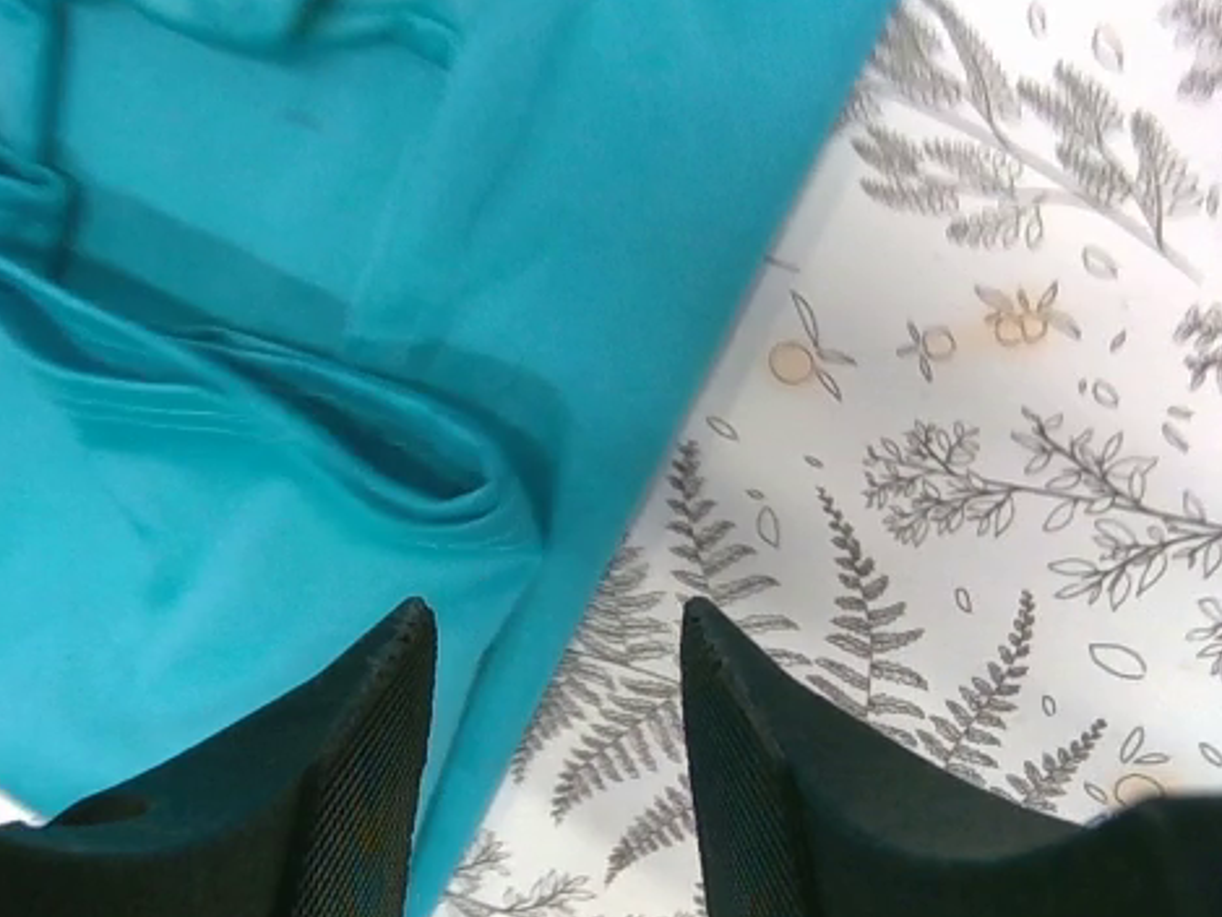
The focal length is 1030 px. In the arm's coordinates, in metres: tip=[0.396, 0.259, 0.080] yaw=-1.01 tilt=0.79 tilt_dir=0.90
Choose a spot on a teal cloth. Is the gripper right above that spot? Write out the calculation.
Teal cloth: pixel (259, 235)
Spot straight below the gripper: (668, 535)
Error right in the picture ≈ -0.095 m
Error up in the picture ≈ 0.065 m
Picture right, in the arm's axes = (cos(yaw), sin(yaw)) = (cos(-1.01), sin(-1.01)) = (0.532, -0.847)
Picture up, in the arm's axes = (-sin(yaw), cos(yaw)) = (0.847, 0.532)
Move = error right * picture right + error up * picture up = -0.095 * (0.532, -0.847) + 0.065 * (0.847, 0.532) = (0.005, 0.115) m
New position = tip + move = (0.396, 0.259) + (0.005, 0.115) = (0.401, 0.374) m
Distance to move = sqrt(0.005^2 + 0.115^2) = 0.115 m
Lined up (within 0.02 m)? 0.115 >= 0.02, so no
